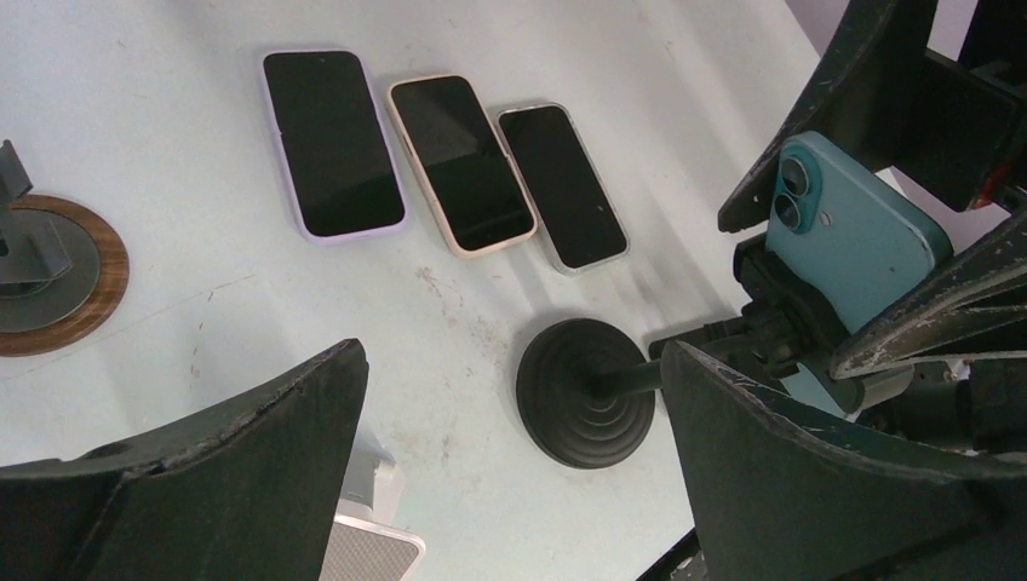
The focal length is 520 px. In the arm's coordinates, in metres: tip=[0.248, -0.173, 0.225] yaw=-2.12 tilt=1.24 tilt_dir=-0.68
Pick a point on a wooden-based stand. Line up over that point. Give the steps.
Wooden-based stand: pixel (49, 272)
Spot straight below the gripper: (395, 421)
Error right in the picture ≈ -0.176 m
Error up in the picture ≈ 0.056 m
Picture right, in the arm's axes = (cos(yaw), sin(yaw)) = (cos(-2.12), sin(-2.12)) = (-0.522, -0.853)
Picture up, in the arm's axes = (-sin(yaw), cos(yaw)) = (0.853, -0.522)
Move = error right × picture right + error up × picture up = -0.176 × (-0.522, -0.853) + 0.056 × (0.853, -0.522) = (0.140, 0.121) m
Target = tip + move = (0.248, -0.173) + (0.140, 0.121) = (0.388, -0.052) m
Length of the move = √(0.140² + 0.121²) = 0.185 m
Lined up already (within 0.02 m)? 0.185 ≥ 0.02, so no
